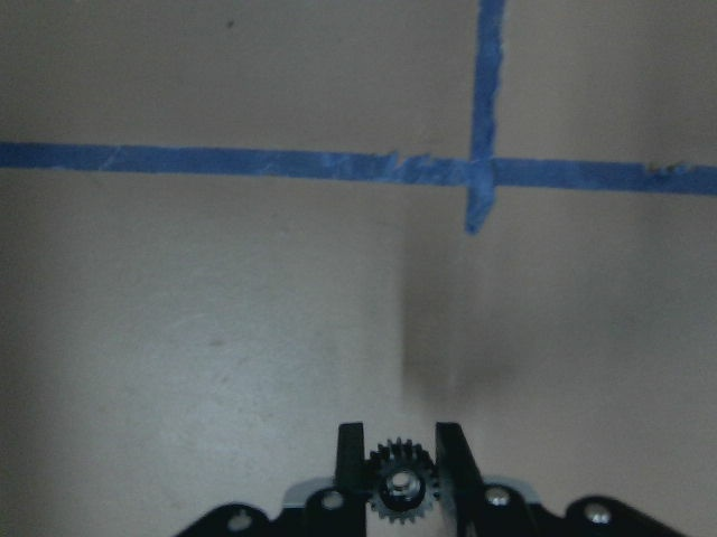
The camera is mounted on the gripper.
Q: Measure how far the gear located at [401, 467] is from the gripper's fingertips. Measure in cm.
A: 1.1
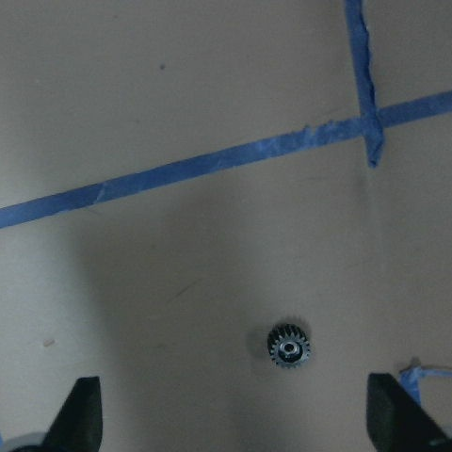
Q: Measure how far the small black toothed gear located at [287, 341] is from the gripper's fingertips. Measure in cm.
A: 8.3
